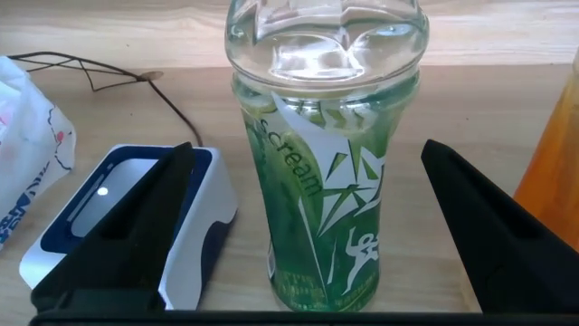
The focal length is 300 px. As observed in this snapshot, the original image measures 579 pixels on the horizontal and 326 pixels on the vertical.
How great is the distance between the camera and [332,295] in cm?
15.4

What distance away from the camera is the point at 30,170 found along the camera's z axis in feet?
0.869

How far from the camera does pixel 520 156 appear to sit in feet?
0.991

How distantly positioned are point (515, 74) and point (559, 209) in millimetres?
398

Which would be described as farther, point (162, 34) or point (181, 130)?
point (162, 34)

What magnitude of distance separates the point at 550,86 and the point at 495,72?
0.069 meters

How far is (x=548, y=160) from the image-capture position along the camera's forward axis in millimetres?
129

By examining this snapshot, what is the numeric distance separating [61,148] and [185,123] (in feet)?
0.476

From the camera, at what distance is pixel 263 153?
0.362 ft

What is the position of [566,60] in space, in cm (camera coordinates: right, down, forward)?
(41.8, -15.4, 43.8)

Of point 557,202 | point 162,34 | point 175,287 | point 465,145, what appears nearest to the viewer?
point 557,202

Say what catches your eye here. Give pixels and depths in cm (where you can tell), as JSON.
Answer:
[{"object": "green bottle", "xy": [322, 181], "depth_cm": 10.8}, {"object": "scanner", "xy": [136, 225]}]

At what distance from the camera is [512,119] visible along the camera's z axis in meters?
0.349

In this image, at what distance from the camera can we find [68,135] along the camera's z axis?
321 mm

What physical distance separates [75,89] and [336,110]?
60.5cm

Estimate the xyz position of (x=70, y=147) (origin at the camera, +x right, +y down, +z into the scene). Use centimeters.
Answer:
(-24.5, -1.8, 32.6)

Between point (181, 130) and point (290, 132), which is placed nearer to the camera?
point (290, 132)

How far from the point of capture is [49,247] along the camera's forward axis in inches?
6.49
